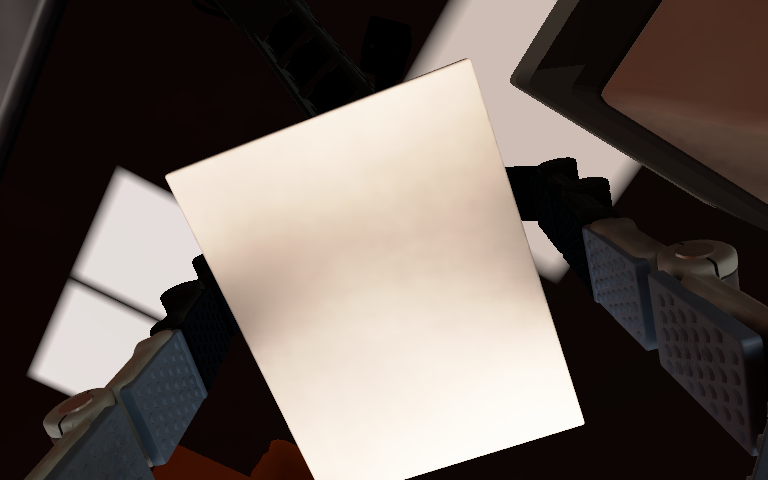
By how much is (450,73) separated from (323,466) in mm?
130

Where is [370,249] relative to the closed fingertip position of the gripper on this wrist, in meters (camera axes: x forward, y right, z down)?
(-0.003, -0.005, -0.022)

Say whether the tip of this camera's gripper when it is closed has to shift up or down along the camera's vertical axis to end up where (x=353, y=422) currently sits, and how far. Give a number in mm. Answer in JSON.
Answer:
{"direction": "down", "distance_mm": 34}

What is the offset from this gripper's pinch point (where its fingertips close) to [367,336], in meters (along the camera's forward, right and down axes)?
(0.005, -0.006, 0.005)

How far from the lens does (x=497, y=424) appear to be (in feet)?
0.601

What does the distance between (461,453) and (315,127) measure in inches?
4.48

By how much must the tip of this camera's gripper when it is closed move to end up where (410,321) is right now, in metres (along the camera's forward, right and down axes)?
(0.004, 0.007, 0.000)

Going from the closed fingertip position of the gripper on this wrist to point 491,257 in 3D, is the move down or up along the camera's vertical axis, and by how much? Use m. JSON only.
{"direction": "up", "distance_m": 0.019}

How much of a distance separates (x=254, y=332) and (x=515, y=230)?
0.084 meters

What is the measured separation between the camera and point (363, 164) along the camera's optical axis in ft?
0.519

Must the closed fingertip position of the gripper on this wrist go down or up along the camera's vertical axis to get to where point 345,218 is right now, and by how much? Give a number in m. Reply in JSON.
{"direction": "up", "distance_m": 0.030}

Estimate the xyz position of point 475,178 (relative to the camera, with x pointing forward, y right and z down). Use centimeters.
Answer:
(15.9, 2.5, -1.7)

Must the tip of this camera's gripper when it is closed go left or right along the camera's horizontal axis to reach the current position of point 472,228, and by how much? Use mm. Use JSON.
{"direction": "right", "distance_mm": 25}

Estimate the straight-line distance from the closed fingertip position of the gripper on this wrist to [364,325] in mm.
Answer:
8

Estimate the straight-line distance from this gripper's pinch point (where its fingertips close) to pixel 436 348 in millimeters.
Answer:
19

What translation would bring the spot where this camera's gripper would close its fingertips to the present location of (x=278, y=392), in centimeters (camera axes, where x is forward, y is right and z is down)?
(1.1, -3.4, 2.4)

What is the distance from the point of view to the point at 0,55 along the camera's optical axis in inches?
5.82

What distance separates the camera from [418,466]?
7.40 inches

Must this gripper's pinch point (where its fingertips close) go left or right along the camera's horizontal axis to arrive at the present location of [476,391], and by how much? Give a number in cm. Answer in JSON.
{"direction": "right", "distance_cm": 2.8}

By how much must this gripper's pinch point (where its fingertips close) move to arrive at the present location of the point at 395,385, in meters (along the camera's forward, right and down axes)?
(0.010, 0.003, 0.021)
